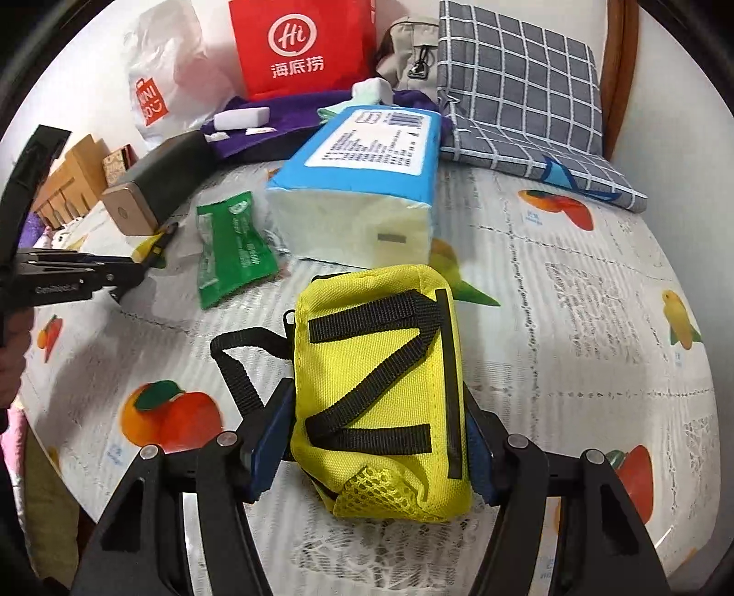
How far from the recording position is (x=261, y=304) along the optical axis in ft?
0.511

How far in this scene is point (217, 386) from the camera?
5.05 inches

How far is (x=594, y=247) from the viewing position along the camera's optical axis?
0.596 ft

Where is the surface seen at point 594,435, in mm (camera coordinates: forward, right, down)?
(103, 116, 65)

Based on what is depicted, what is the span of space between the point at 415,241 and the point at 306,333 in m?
0.072

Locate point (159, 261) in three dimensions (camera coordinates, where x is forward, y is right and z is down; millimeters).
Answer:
(188, -185, -44)

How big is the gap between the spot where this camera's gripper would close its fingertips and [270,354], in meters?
0.056

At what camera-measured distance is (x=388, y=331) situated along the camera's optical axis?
11.0cm

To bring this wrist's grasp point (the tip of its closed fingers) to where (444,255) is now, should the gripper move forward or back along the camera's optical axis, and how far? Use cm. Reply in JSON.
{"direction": "forward", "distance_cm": 4.5}

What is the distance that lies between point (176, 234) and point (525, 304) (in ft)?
0.936

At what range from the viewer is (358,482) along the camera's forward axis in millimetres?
81

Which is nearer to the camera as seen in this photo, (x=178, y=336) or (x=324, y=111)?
(x=178, y=336)

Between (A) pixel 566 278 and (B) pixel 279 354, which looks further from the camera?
(A) pixel 566 278

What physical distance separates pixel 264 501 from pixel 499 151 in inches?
12.84

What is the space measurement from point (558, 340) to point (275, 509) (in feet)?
0.556

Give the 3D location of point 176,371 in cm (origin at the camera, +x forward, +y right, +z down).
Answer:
(13.3, -11.5, 3.5)

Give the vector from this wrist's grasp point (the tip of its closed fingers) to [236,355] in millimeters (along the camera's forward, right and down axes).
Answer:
(8, -75, -13)

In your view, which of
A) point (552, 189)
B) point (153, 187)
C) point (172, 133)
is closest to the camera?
point (153, 187)

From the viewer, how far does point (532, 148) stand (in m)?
0.239

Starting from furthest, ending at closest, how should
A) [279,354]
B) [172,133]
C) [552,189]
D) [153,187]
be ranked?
[172,133] > [552,189] > [153,187] > [279,354]

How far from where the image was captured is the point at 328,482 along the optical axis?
0.279 ft

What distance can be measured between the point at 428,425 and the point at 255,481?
0.193 ft

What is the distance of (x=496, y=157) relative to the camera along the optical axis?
0.745 ft

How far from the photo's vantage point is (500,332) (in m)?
0.140

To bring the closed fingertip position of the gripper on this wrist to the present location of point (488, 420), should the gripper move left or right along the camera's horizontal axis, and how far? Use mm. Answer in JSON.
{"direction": "right", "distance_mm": 37}

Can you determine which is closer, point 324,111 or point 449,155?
point 449,155

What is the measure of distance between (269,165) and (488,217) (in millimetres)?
232
